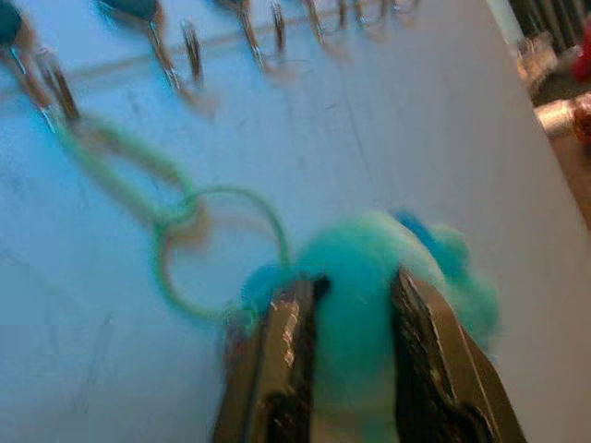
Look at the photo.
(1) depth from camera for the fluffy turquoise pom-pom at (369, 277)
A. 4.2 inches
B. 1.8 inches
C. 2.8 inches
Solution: A.
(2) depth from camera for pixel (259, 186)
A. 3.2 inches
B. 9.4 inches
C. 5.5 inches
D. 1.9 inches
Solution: C.
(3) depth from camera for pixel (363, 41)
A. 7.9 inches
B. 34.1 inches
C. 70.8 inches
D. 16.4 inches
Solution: A.
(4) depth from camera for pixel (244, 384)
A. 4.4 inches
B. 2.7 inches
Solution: B.
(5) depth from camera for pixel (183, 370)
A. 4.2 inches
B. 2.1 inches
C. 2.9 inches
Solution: A.
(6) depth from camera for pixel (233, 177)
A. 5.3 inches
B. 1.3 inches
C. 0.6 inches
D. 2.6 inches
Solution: A.
